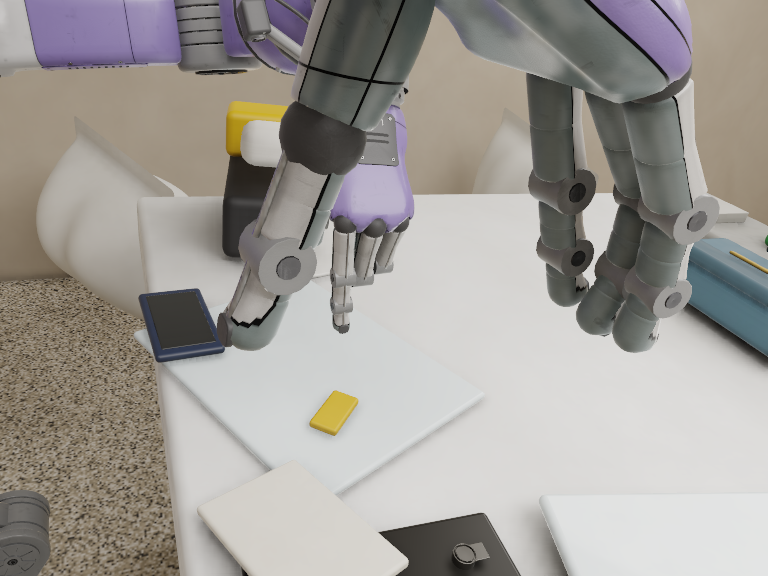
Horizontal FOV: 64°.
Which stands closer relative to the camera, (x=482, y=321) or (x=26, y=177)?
(x=482, y=321)

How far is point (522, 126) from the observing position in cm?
210.4

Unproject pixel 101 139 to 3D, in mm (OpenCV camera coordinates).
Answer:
(-735, -386, 1590)

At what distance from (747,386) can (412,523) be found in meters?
0.494

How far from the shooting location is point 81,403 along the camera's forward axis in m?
1.630

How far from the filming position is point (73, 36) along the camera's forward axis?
1.961ft

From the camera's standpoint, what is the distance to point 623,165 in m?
0.179

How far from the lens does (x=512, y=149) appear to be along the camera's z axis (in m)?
2.039

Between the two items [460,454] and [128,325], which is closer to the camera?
[460,454]

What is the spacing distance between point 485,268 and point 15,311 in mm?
1672

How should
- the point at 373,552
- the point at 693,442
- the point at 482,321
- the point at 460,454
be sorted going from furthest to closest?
the point at 482,321 > the point at 693,442 > the point at 460,454 > the point at 373,552

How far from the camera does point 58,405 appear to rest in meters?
1.611

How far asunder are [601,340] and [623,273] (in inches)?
24.83

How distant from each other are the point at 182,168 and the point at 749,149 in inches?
109.66

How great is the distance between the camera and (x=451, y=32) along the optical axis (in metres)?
2.237

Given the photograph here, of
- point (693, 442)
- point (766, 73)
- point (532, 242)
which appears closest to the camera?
point (693, 442)

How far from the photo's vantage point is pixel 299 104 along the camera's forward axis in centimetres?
15.1

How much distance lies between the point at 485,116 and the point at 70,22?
205.0cm

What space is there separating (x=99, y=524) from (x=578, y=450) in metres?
1.134

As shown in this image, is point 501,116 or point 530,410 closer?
point 530,410

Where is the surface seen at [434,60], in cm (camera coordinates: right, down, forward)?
(18.7, -84.3, 226.7)

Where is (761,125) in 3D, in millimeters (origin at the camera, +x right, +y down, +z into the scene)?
(1904, -820, 3085)

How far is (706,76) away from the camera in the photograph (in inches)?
109.89
